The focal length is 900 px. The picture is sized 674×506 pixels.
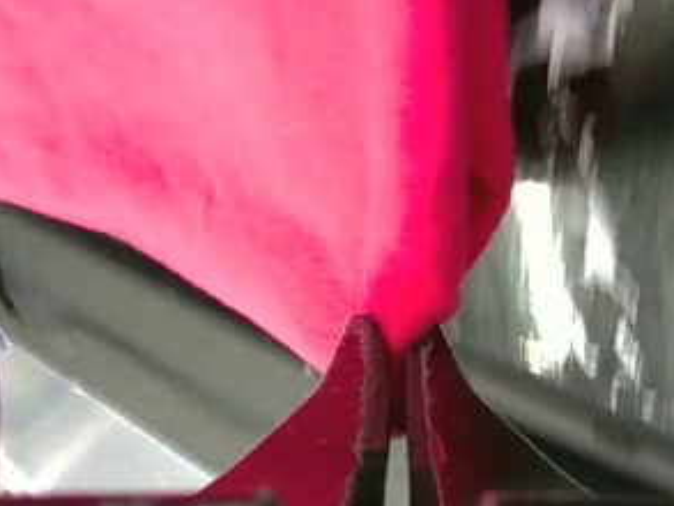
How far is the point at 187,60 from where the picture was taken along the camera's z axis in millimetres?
161

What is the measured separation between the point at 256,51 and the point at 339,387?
0.201 ft

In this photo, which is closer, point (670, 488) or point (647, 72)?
point (647, 72)

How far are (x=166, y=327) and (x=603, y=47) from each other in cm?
22.6

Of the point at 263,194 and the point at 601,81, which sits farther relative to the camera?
the point at 263,194

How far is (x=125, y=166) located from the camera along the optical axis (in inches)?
7.47

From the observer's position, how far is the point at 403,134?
12.4 centimetres

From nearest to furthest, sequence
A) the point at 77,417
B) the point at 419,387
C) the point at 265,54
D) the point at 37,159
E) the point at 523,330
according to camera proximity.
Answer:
the point at 419,387 < the point at 265,54 < the point at 523,330 < the point at 37,159 < the point at 77,417

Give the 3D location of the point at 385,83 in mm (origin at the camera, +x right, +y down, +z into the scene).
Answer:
(7, -23, 124)

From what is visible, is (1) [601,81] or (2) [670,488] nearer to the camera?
(1) [601,81]

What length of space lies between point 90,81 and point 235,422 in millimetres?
173

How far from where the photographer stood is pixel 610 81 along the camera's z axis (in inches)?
4.90

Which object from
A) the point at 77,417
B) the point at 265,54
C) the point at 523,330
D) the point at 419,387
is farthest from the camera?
the point at 77,417

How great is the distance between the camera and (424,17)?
116 millimetres

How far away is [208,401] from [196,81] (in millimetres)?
195

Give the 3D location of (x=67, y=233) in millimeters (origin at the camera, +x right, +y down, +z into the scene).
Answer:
(-95, -7, 329)

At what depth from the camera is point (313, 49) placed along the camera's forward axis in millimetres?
138

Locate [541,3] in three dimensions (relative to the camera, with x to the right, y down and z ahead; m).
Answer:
(0.029, -0.035, 0.124)

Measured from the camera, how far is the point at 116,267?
0.318 meters

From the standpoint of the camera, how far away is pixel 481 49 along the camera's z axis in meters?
0.121

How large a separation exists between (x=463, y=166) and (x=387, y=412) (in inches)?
1.48

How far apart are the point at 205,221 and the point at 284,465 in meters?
0.096

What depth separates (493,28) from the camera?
0.397 feet
